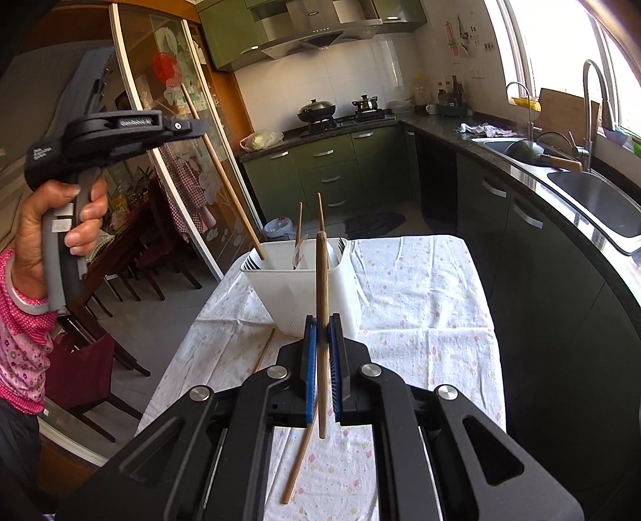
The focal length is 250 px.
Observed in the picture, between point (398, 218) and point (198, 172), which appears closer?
point (198, 172)

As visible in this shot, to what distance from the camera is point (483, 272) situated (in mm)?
843

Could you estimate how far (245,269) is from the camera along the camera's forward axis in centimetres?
33.0

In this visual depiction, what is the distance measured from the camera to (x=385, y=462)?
43 mm

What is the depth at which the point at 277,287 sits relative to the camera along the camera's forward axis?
0.326 m

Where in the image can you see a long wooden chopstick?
[224,176]

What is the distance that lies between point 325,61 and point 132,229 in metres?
2.257

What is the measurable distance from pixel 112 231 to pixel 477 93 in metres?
3.125

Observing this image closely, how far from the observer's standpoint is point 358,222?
205.2 cm

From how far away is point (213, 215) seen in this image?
4.621ft

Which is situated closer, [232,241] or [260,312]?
[260,312]

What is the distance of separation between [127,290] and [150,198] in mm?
1647

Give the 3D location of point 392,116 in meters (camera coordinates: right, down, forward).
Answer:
(0.600, -1.203, 1.672)

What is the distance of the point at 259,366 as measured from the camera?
380 millimetres

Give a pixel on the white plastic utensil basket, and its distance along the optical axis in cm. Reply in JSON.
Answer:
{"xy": [287, 297], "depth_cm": 33.4}

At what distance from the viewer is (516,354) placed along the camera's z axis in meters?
0.587

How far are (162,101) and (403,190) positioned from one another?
6.093ft

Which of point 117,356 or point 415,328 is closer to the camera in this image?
point 415,328

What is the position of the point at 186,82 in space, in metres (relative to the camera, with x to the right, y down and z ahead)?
(-0.864, -1.193, 1.108)
